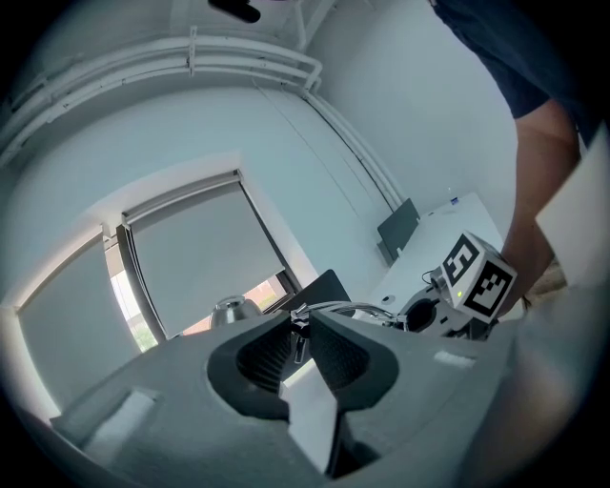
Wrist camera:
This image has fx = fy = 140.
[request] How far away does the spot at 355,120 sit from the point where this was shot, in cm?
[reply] about 126.0 centimetres
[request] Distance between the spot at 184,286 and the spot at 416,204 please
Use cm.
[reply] about 192.7 centimetres
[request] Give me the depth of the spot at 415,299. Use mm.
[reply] about 191 millimetres
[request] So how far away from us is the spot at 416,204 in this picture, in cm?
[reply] about 121.4 centimetres
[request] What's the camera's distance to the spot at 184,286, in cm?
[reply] about 55.0 centimetres
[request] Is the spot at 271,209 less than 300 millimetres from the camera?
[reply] no
